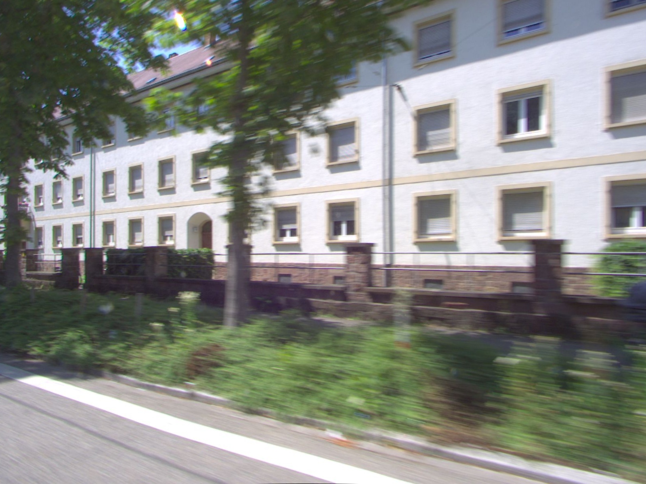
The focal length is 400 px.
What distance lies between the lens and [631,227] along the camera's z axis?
11.6m

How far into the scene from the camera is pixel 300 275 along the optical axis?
54.7 ft

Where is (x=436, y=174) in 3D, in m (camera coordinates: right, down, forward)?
(3.91, -2.25, 13.93)

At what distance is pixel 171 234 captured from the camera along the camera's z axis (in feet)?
69.7

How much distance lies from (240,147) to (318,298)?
4.79 metres

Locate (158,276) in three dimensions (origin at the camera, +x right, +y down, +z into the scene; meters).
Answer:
(-5.24, 1.05, 12.40)

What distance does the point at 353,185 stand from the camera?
50.9 ft

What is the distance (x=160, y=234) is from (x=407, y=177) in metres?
14.1

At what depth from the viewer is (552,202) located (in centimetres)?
1218

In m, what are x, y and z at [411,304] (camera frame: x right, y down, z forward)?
(1.76, 1.20, 7.98)

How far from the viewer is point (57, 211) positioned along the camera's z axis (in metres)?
27.3

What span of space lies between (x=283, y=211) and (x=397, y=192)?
17.4 ft

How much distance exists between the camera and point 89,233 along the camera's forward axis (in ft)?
82.3

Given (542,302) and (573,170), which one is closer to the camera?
(542,302)

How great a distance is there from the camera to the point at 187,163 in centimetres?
2045

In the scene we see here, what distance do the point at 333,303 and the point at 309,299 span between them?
66 cm

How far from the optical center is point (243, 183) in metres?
5.22

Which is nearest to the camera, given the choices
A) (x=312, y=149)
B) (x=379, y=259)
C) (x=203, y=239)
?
(x=312, y=149)

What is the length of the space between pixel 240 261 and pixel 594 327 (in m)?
5.66

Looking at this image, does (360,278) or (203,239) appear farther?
(203,239)

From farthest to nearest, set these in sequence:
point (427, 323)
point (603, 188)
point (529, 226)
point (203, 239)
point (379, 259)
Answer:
point (203, 239) > point (379, 259) > point (529, 226) > point (603, 188) > point (427, 323)

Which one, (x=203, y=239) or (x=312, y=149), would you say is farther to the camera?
(x=203, y=239)

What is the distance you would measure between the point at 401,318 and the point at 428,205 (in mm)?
7022
